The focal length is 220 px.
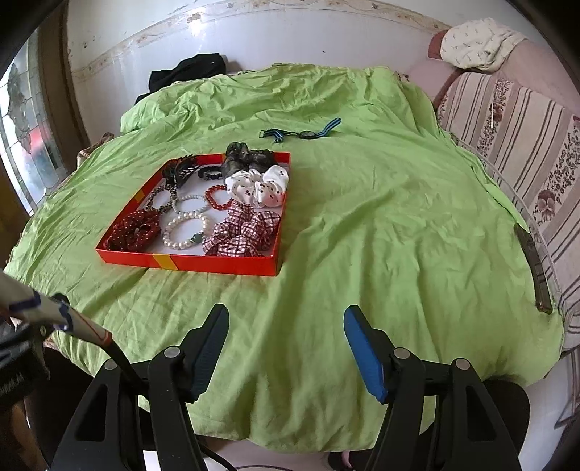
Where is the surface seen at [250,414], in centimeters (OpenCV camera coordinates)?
(-3.0, 13.7, 14.6)

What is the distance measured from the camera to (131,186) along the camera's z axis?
39.8cm

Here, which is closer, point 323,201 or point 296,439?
point 296,439

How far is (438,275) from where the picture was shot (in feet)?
0.709

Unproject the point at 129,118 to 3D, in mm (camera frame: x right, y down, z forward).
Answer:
(-624, -524, 602)

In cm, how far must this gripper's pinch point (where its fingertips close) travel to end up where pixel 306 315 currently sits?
7.8

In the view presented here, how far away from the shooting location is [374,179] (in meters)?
0.369

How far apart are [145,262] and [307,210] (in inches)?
8.92

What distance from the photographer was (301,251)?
247 millimetres

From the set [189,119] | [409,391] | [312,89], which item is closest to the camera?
[409,391]

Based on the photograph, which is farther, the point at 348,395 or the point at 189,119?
the point at 189,119

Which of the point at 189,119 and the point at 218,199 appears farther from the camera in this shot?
the point at 189,119

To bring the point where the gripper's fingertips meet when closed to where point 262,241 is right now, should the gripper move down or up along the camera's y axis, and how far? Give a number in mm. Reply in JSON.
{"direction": "up", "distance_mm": 46}

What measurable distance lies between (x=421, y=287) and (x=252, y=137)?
1.680 feet

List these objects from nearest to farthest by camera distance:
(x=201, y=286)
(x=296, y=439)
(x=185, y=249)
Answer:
(x=296, y=439), (x=201, y=286), (x=185, y=249)

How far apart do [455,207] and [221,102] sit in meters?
0.685

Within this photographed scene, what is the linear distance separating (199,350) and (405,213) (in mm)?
324

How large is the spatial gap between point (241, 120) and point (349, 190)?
456mm

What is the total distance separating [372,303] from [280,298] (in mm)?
91

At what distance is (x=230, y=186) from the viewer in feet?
0.931

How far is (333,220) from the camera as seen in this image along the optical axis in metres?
0.276

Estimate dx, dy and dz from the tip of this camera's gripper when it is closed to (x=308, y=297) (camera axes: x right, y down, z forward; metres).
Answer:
(0.021, 0.010, 0.084)

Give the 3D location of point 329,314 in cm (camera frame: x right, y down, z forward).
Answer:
(4.0, 6.0, 20.0)

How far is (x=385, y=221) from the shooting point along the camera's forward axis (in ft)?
0.942

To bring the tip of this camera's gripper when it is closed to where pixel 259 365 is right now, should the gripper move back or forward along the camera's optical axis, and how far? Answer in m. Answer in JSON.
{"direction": "forward", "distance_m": 0.034}

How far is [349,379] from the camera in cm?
15.9

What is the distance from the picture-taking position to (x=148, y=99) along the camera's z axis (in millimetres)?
566
